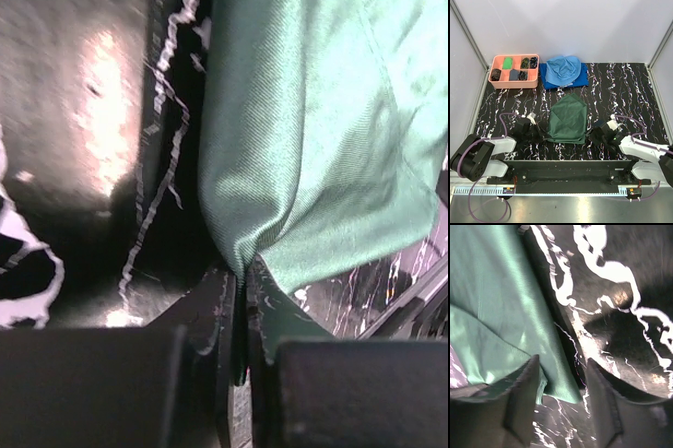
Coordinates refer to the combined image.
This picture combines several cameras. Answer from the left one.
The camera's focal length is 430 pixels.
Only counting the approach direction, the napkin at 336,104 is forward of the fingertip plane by 6.9 cm.
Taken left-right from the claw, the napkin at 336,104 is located 3.8 cm right.
